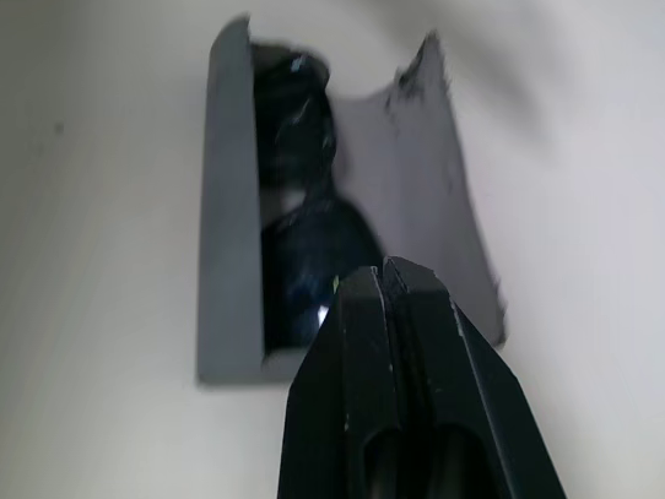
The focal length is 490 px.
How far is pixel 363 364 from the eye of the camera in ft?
0.209

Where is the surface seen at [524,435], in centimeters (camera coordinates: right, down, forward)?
(2.4, 2.3, 5.9)

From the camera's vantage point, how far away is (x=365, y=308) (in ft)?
0.239

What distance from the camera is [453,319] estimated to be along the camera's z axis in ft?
0.229

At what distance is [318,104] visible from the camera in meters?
0.190

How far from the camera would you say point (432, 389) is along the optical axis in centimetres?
6.0

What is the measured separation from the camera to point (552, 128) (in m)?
0.304

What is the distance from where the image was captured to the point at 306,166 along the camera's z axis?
0.593 feet

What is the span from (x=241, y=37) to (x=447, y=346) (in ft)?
0.541

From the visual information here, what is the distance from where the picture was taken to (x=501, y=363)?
0.217 feet

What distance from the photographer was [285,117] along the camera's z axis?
0.184 metres

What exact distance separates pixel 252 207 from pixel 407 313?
9.8cm

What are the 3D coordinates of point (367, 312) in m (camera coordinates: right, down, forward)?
(0.005, 0.009, 0.072)

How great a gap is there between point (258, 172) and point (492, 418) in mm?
136

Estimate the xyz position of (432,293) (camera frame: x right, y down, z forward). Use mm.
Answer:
(15, 7, 75)
